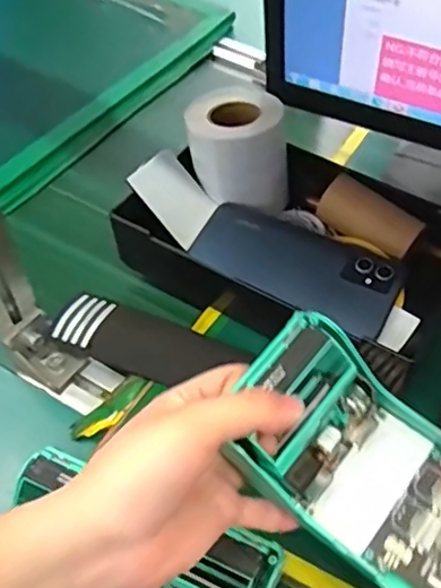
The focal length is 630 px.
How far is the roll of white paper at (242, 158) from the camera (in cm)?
52.7
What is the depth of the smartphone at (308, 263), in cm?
48.7
